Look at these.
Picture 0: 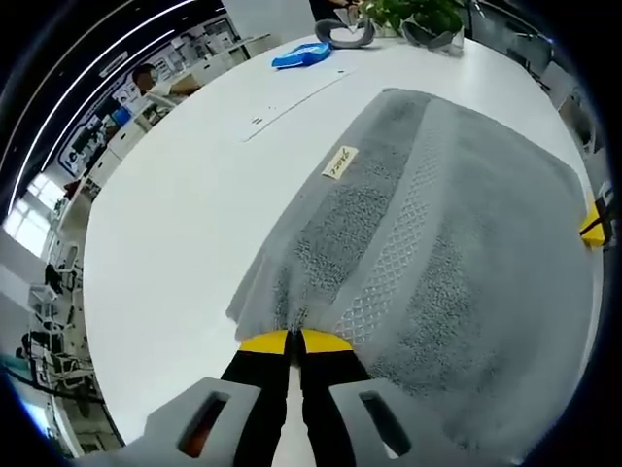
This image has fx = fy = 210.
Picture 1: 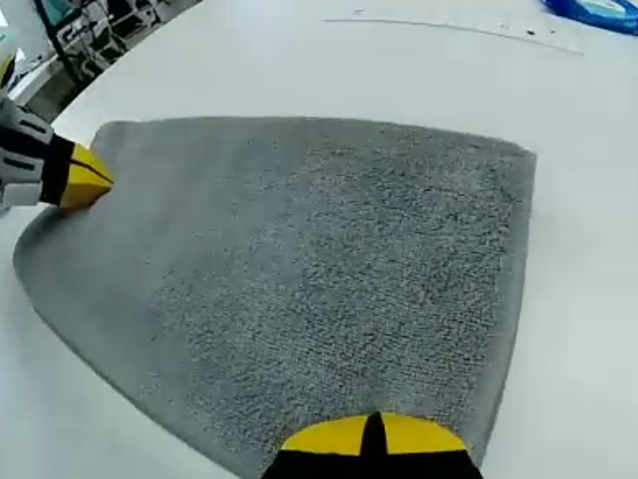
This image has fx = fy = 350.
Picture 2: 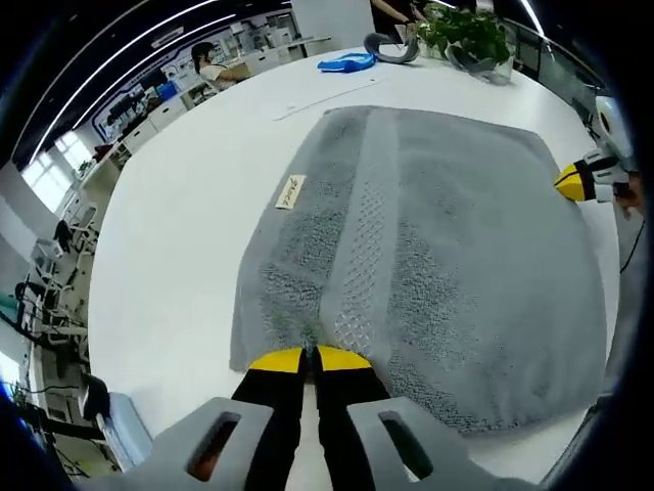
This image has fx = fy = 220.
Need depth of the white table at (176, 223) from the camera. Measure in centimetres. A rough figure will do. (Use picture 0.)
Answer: 21cm
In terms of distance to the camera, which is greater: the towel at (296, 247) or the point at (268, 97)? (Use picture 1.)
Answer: the point at (268, 97)
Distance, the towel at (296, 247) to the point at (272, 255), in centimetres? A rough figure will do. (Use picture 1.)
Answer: 1cm
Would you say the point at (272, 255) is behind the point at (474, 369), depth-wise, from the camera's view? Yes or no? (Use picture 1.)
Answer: yes
